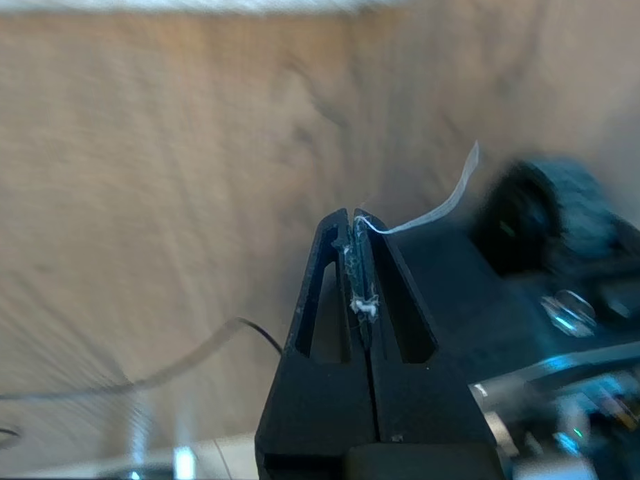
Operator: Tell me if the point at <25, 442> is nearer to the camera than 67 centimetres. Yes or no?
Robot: no
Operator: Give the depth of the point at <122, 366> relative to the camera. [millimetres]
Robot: 700 millimetres
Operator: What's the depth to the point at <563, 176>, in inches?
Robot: 17.9 inches
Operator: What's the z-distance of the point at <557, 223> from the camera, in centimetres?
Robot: 44.0 centimetres
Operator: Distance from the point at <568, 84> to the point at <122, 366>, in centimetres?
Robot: 71.3 centimetres
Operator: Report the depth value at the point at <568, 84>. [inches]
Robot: 17.8 inches
